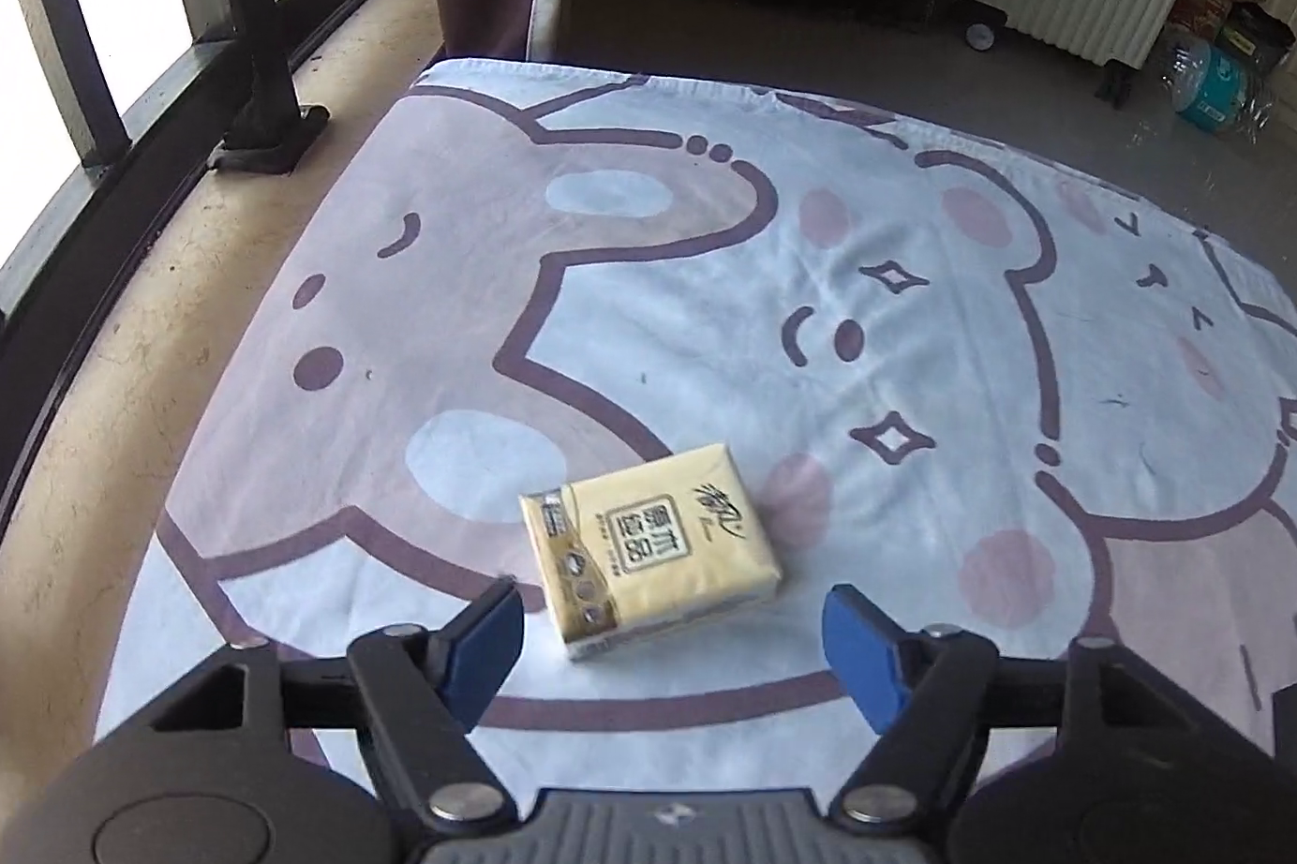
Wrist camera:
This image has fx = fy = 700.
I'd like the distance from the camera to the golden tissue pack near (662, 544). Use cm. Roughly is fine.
22 cm
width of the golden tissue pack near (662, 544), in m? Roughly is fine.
0.07 m
